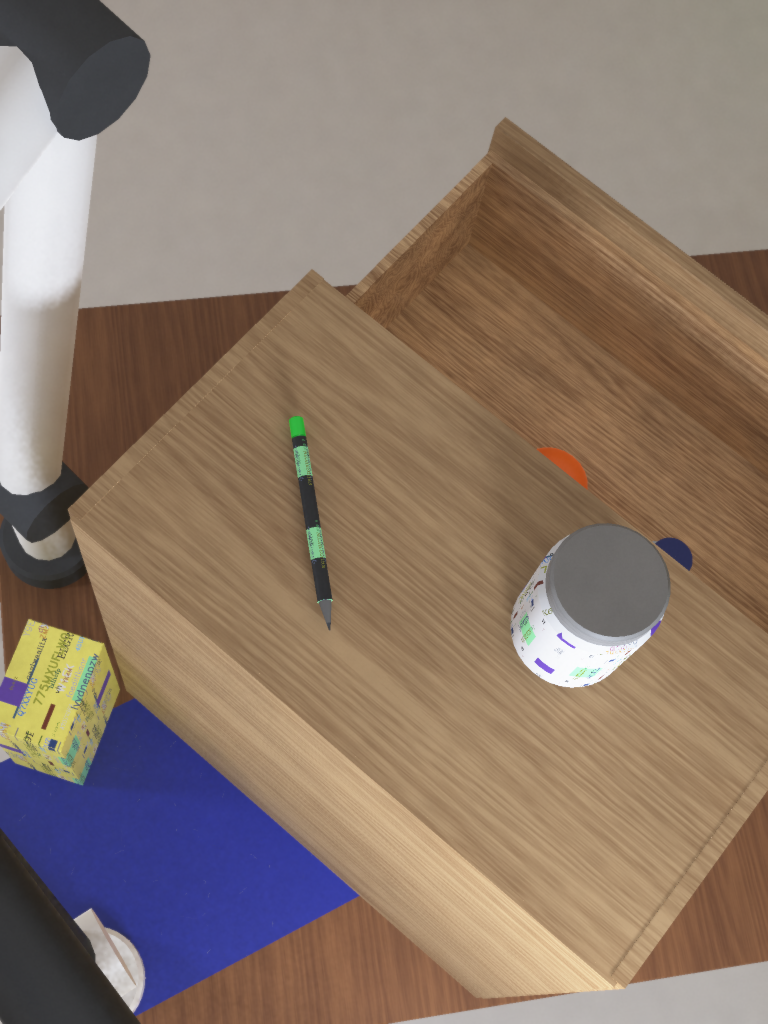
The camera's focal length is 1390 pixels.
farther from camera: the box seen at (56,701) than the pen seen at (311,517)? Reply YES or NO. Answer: YES.
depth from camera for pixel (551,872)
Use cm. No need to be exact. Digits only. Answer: 82
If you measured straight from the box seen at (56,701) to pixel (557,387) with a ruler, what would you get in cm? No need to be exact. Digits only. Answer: 48
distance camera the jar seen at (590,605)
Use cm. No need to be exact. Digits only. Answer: 77
